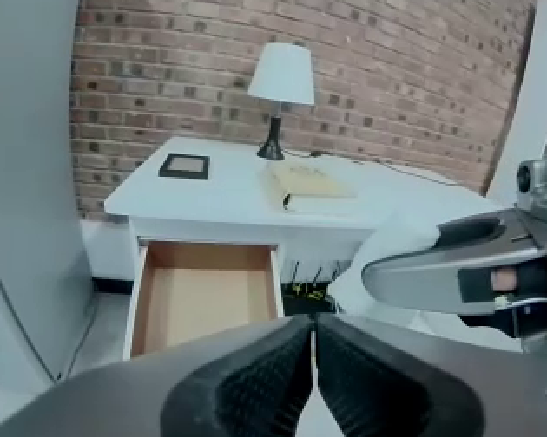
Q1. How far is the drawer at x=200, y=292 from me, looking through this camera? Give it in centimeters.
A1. 62.5

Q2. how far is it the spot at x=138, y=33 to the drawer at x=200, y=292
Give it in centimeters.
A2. 86.9

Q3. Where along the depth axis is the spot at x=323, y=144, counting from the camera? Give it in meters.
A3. 1.071

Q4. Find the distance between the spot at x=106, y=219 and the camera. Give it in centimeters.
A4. 104.6

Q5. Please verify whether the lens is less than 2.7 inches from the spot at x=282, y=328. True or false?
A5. False

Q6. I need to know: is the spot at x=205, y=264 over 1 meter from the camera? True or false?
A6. False

